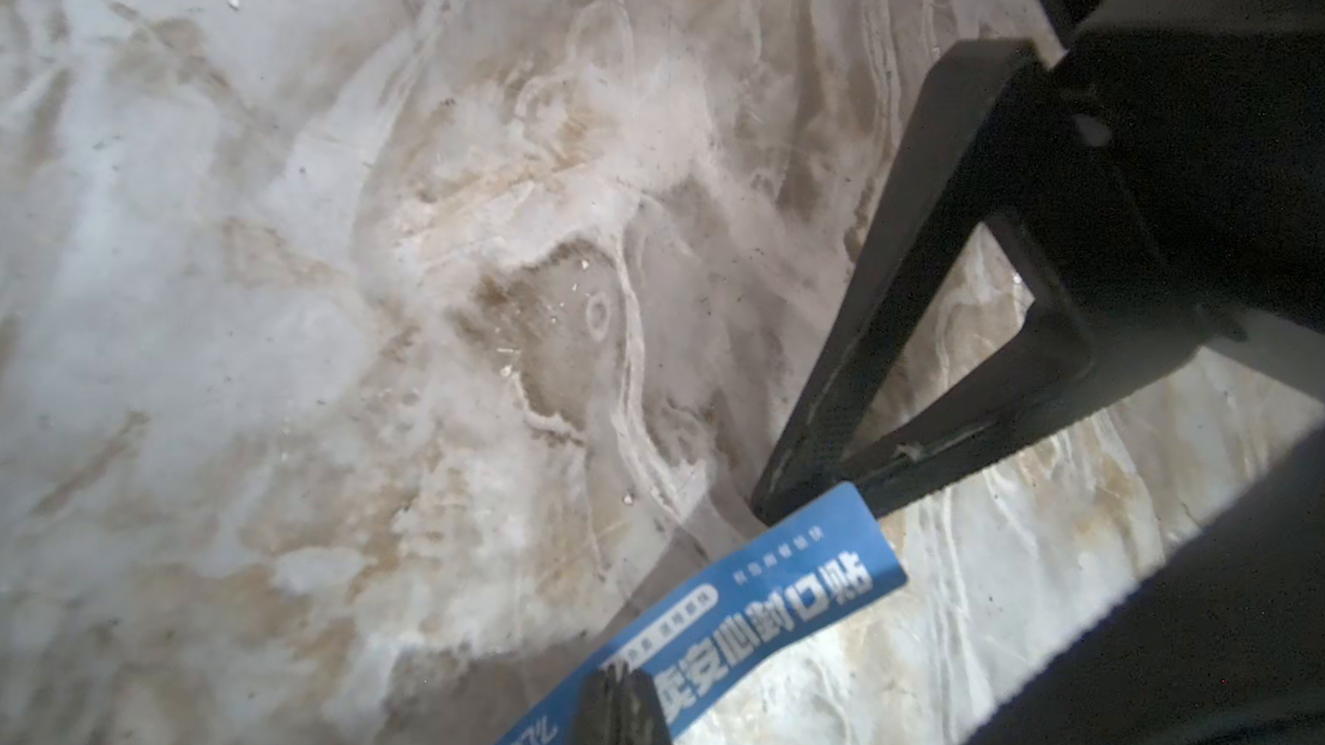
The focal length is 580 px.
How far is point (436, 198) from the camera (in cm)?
11.5
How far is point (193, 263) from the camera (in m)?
0.100
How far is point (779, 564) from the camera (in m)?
0.095
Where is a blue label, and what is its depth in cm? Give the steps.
Location: (819, 567)
Edge pixels: (637, 620), (704, 711)
Apparent size = √((704 - 637)² + (711 - 620)²) = 113 px
Actual size ≈ 1.8 cm
Distance = focal length × actual size / apparent size = 580 × 1.8 / 113 = 9.2 cm
